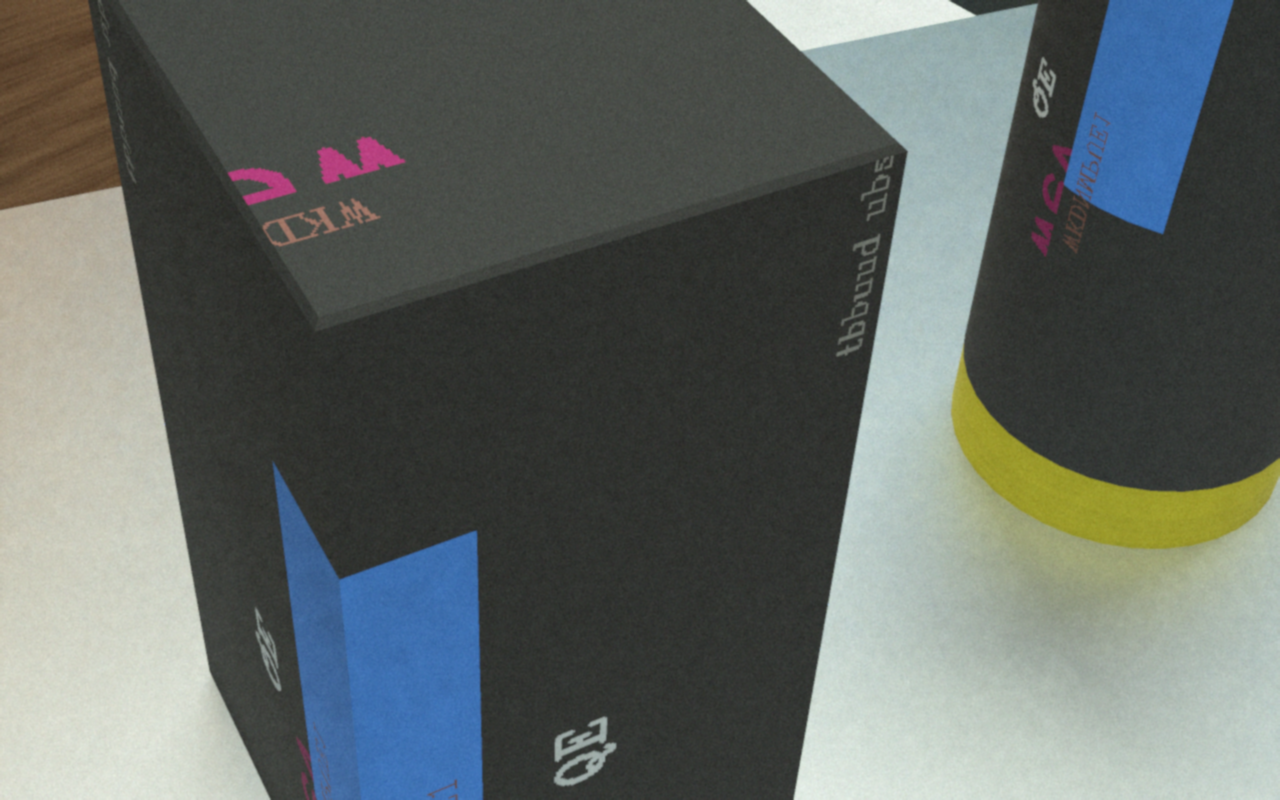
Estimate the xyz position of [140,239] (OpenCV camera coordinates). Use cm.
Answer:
(-6.4, -2.0, 23.6)

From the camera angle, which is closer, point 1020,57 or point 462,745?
point 462,745

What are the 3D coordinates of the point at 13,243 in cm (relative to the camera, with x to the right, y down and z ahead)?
(-12.9, -3.2, 38.3)

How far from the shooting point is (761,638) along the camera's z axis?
240 mm

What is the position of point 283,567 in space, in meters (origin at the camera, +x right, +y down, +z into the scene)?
(-0.042, 0.020, 0.218)

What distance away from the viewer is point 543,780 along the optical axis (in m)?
0.236

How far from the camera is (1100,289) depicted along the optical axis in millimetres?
301

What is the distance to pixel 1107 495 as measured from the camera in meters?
0.327

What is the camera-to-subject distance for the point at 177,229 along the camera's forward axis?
212 millimetres

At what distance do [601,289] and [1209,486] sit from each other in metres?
0.177

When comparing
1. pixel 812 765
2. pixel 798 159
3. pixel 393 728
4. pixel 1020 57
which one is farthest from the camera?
pixel 1020 57

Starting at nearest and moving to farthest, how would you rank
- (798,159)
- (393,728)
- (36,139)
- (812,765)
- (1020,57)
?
1. (798,159)
2. (393,728)
3. (812,765)
4. (1020,57)
5. (36,139)

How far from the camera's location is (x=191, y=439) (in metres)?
0.248

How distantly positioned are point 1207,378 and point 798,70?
133mm

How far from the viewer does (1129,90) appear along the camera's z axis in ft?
0.912

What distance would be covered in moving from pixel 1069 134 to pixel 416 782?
146mm

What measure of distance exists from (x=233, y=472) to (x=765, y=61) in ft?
0.270

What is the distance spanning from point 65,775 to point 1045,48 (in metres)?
0.191

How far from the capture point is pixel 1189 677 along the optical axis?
314 millimetres

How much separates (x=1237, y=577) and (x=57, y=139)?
0.601m

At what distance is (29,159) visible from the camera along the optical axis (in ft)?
2.590

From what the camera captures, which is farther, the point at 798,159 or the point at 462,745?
the point at 462,745

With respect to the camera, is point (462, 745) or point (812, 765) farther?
point (812, 765)
